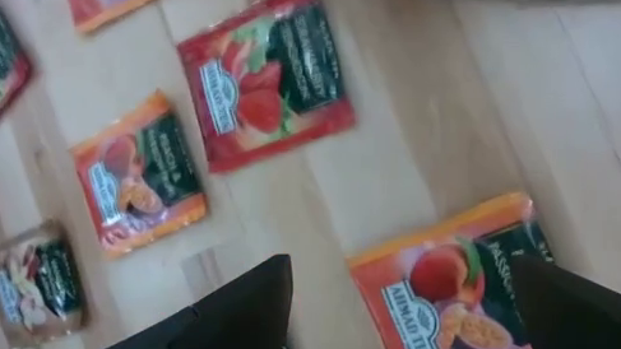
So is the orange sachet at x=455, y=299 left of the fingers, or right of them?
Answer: It's right for the orange sachet at x=455, y=299.
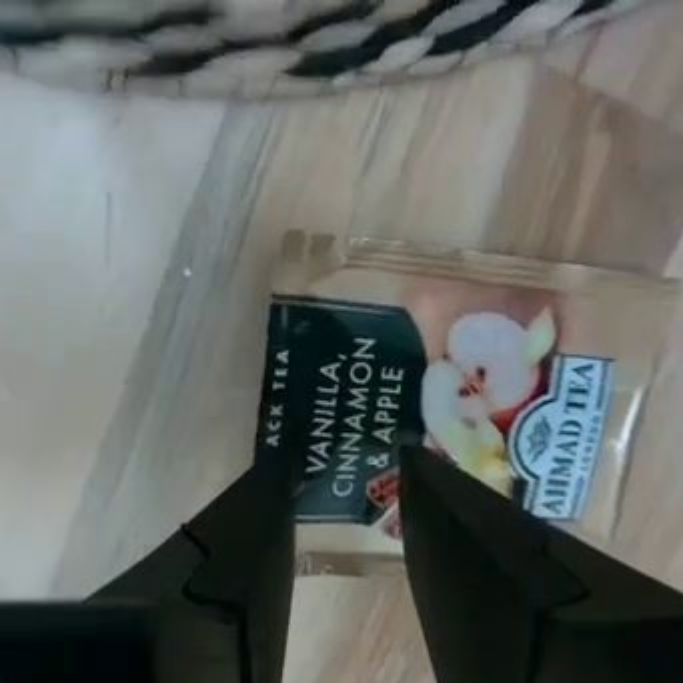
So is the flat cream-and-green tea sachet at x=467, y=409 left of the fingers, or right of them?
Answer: It's right for the flat cream-and-green tea sachet at x=467, y=409.
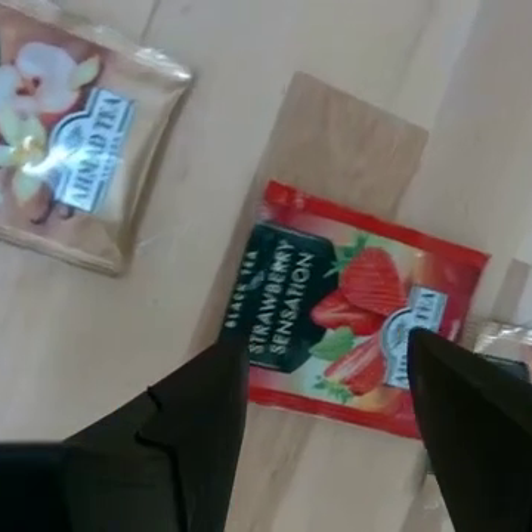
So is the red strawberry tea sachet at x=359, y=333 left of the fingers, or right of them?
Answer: It's right for the red strawberry tea sachet at x=359, y=333.
